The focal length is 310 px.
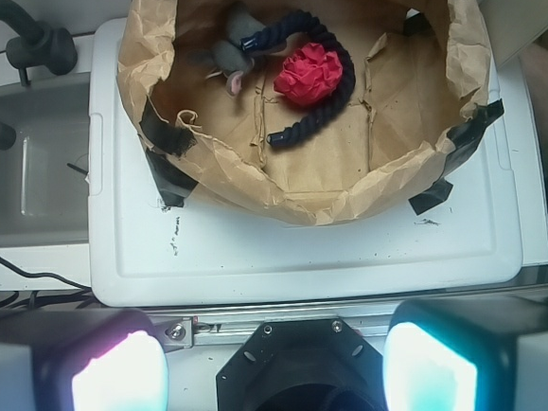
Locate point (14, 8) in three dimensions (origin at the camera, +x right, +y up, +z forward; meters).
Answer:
(-0.238, 0.184, 0.253)

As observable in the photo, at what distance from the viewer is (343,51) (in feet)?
0.982

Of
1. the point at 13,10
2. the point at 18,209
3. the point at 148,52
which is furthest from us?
the point at 18,209

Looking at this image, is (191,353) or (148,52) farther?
(191,353)

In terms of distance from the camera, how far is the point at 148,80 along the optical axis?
0.180m

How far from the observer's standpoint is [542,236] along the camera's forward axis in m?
0.294

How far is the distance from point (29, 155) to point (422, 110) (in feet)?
1.495

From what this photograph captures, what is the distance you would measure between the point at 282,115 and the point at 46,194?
30.2 centimetres

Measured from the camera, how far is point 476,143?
188 mm

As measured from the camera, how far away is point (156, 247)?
287 millimetres

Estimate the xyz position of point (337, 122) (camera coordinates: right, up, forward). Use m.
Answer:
(0.061, 0.080, 0.306)

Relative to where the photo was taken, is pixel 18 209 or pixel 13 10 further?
pixel 18 209

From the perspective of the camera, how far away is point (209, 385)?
0.903ft

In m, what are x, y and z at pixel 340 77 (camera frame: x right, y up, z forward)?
(0.056, 0.109, 0.268)

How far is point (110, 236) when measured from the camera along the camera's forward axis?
0.287m

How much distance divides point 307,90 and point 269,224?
0.122m

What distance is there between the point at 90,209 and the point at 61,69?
16.3cm

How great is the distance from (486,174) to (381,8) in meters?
0.190

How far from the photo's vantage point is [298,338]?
25.9 cm

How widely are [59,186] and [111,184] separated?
128mm

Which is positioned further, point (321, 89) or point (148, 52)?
point (321, 89)

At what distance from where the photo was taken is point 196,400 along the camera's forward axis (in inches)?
10.79

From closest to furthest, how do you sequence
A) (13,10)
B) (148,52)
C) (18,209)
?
(148,52)
(13,10)
(18,209)
